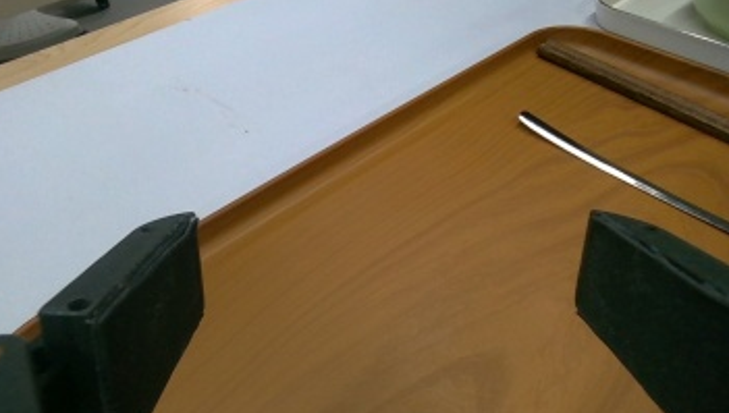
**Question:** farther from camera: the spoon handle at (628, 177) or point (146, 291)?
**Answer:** I'd go with the spoon handle at (628, 177).

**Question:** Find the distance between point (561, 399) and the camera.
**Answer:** It's 154 mm away.

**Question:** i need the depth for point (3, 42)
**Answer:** Around 1428 mm.

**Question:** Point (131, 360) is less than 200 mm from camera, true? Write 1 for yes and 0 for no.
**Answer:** 1

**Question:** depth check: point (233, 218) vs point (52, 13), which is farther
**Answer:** Point (52, 13) is farther.

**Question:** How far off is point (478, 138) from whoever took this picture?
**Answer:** Estimated at 247 mm.

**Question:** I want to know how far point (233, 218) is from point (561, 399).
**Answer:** ~150 mm

